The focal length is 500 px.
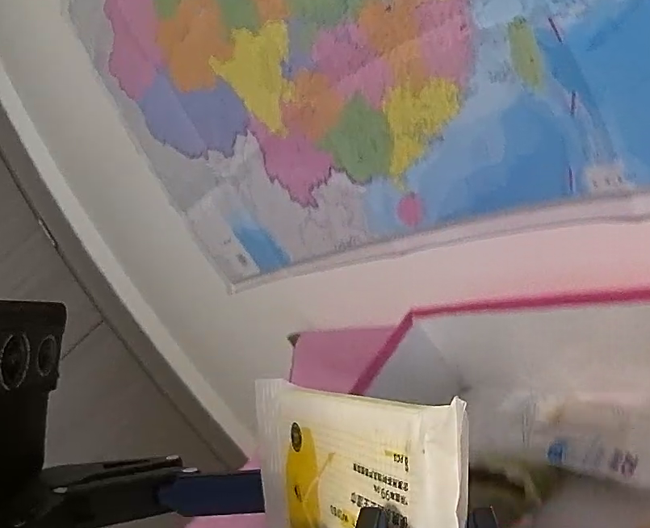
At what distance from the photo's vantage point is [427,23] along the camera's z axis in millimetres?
307

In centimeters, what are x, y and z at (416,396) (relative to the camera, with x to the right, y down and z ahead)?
(7.3, 10.7, 38.8)

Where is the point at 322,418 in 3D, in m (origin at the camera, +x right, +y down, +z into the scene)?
(-0.001, 0.049, 0.155)

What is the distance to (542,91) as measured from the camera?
27.5 centimetres

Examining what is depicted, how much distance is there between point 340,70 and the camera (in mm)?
391

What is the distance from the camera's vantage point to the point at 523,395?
0.36 metres

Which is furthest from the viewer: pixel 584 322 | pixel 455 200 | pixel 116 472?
pixel 455 200

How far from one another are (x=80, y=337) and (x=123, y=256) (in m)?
0.27

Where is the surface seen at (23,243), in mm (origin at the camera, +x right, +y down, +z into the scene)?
(-902, -121, 1301)

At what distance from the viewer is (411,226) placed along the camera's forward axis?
44.0cm

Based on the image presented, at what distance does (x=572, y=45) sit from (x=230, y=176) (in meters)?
0.46

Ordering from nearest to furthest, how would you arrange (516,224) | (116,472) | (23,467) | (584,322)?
1. (23,467)
2. (116,472)
3. (584,322)
4. (516,224)

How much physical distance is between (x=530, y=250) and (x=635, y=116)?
5.63 inches

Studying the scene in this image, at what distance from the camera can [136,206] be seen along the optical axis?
99.7 centimetres

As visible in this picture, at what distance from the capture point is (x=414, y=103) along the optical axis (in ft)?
1.17

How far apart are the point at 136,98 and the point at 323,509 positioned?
0.71 meters

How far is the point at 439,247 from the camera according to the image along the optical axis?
0.43 meters

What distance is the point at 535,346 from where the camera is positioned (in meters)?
0.33

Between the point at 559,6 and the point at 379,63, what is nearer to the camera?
the point at 559,6

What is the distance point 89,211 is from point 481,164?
4.289 ft

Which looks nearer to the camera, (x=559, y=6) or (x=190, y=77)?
(x=559, y=6)

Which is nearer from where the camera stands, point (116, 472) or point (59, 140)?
point (116, 472)

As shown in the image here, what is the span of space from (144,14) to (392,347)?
20.35 inches
